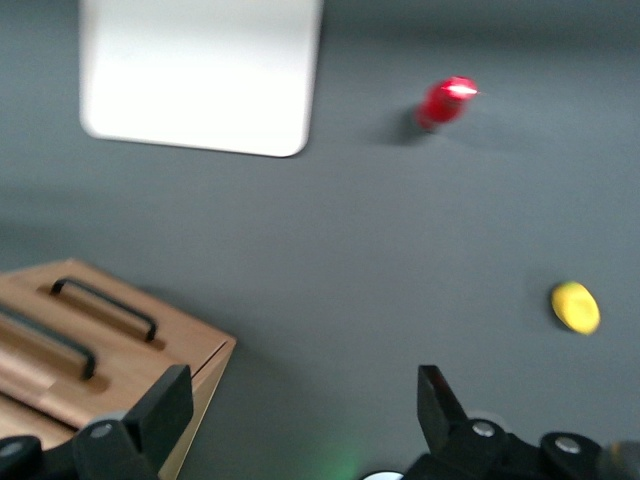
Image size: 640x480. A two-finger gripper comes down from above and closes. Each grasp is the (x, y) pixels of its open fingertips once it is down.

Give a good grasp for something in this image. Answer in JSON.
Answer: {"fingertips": [[421, 89], [478, 104]]}

